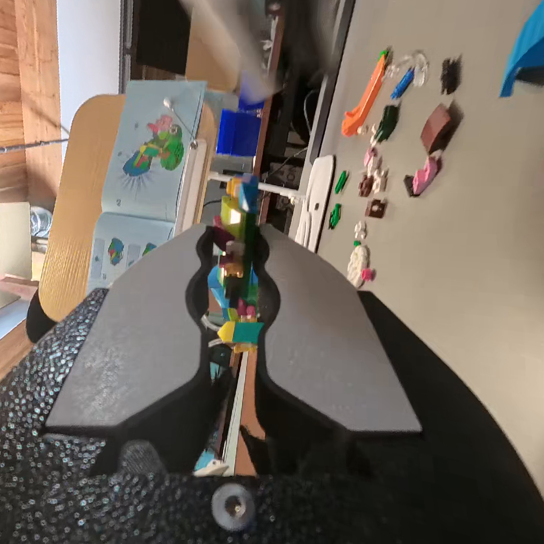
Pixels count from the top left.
<question>camera to the small multicoloured lego sub-assembly at pixel (232,290) distance pls
(in m) No need to be exact. Answer in JSON.</question>
<answer>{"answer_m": 0.13}</answer>
<question>Less than 0.2m between the lens and the instruction booklet at pixel (153,159)? Answer in JSON.</question>
<answer>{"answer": false}</answer>
<question>From where this photo was taken, how far away is pixel (367,446) (m)? No need to be exact. Answer in JSON.</question>
<answer>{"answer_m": 0.06}</answer>
